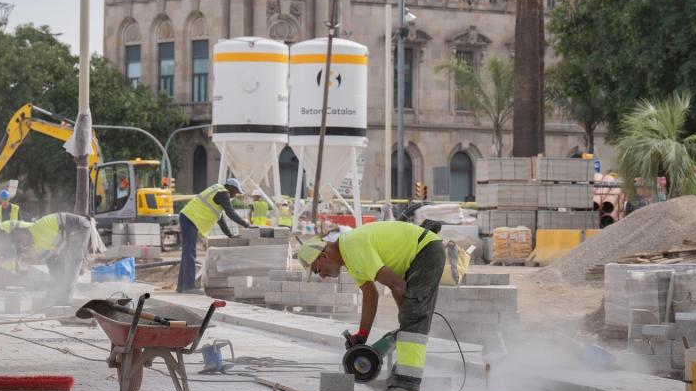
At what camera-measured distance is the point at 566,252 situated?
33.5 meters

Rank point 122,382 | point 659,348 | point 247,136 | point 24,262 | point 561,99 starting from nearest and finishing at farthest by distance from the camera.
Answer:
point 122,382 < point 659,348 < point 24,262 < point 247,136 < point 561,99

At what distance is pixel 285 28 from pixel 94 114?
10324 mm

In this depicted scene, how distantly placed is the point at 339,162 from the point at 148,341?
28550mm

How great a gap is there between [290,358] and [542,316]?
7844 mm

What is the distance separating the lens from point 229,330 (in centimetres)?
2006

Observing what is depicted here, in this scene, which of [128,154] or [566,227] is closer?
[566,227]

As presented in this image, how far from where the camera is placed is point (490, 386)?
14.0 m

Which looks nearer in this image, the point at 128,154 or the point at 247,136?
the point at 247,136

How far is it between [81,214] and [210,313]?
43.6 ft

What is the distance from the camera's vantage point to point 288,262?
2686 centimetres

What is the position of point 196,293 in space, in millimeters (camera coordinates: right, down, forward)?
(-2468, 1596, 25997)

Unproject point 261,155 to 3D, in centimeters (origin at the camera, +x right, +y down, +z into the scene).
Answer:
(-223, -103, 4112)

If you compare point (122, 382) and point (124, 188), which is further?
point (124, 188)

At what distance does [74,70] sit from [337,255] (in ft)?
215

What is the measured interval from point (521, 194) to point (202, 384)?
961 inches

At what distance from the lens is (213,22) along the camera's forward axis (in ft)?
256

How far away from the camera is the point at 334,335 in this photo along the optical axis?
18.0 meters

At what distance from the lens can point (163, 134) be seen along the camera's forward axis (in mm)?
78294

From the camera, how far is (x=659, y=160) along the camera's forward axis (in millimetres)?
37325

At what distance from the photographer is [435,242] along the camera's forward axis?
12.3m

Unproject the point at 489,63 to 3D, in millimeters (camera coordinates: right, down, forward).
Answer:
(6602, -6158, 74404)

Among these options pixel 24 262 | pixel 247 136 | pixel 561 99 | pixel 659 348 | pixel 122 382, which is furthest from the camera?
pixel 561 99
